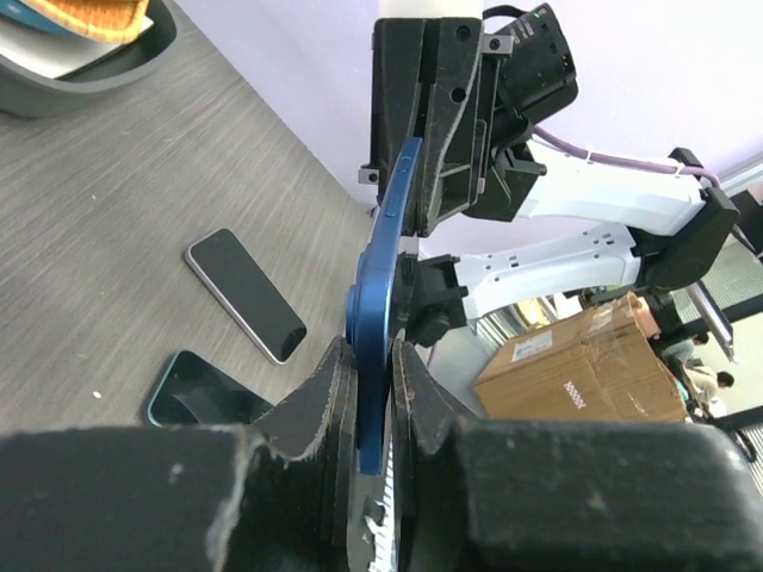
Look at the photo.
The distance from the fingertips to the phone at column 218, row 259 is 35.4 centimeters.
